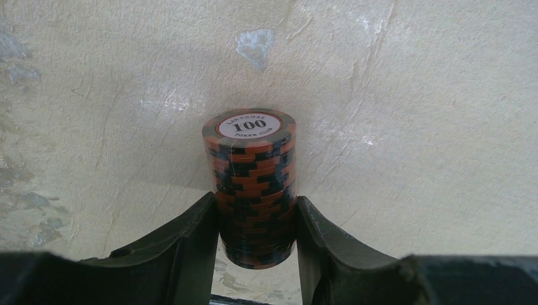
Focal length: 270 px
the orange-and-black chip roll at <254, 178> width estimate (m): 0.035
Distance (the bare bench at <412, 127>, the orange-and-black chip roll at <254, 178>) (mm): 91
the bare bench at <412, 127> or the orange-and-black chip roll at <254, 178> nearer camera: orange-and-black chip roll
